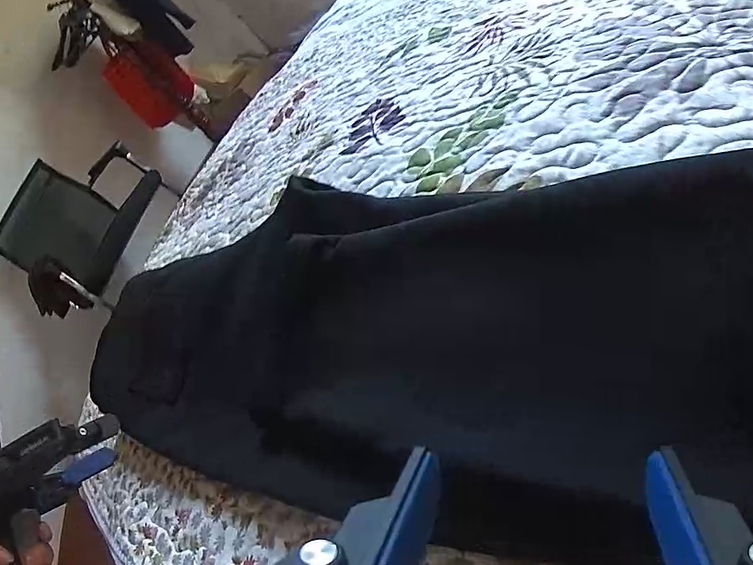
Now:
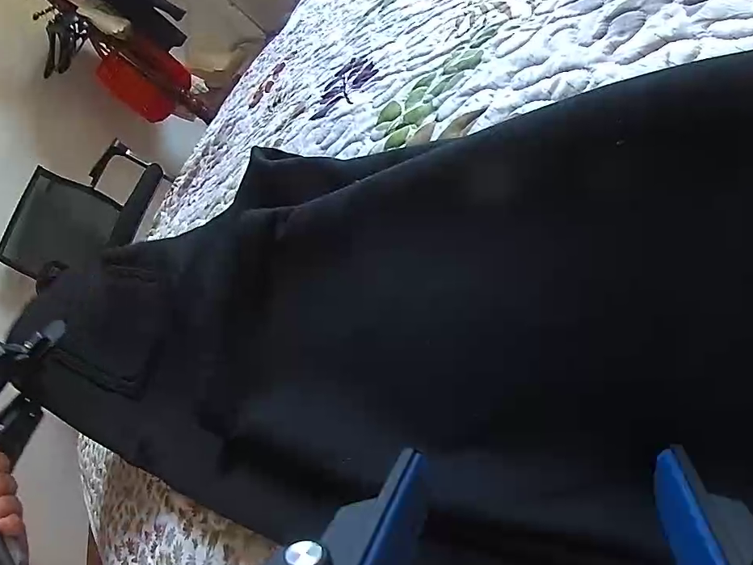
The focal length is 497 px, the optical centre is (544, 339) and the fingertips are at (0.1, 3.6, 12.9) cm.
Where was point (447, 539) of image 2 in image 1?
[467, 509]
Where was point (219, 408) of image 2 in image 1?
[267, 402]
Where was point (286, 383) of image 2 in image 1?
[331, 380]
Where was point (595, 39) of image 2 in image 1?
[602, 116]
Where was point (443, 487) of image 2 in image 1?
[465, 463]
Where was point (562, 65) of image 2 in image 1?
[575, 137]
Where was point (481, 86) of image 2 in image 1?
[505, 147]
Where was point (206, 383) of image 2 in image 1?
[257, 380]
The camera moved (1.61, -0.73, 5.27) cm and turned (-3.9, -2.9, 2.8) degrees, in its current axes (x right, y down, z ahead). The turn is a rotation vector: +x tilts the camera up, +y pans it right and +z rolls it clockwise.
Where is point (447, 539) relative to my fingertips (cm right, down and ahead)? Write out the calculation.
Same point in image 1: (467, 509)
Lens distortion: too large to triangulate
Depth by eye ≈ 13.7 cm
Right of the camera ≈ -2.9 cm
Down from the camera ≈ 5.9 cm
From the fingertips = (right, down, depth) - fingertips = (-2.9, 5.9, 13.7) - (0.1, 3.6, 12.9) = (-3.0, 2.3, 0.8) cm
Between the fingers? no
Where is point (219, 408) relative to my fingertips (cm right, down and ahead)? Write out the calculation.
Same point in image 1: (267, 402)
Lens distortion: too large to triangulate
Depth by eye ≈ 20.8 cm
Right of the camera ≈ -16.2 cm
Down from the camera ≈ 3.4 cm
From the fingertips = (right, down, depth) - fingertips = (-16.2, 3.4, 20.8) - (0.1, 3.6, 12.9) = (-16.3, -0.2, 7.9) cm
Between the fingers? no
